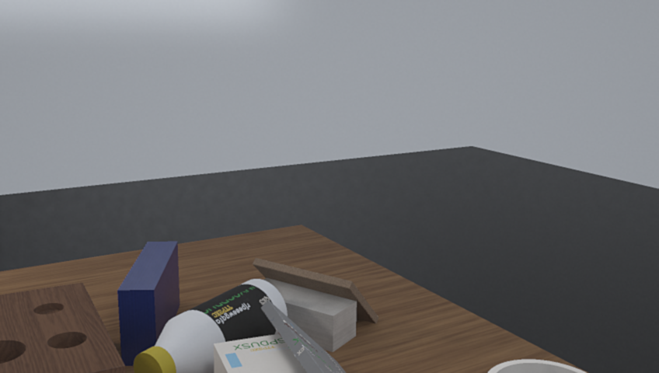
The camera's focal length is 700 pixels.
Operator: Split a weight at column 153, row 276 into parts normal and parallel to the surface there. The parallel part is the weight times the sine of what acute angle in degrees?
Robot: 0°
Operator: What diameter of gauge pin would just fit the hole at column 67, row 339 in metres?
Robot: 0.026 m
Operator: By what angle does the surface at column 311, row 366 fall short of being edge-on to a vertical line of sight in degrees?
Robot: 48°
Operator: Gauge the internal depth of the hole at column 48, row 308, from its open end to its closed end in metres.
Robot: 0.006 m
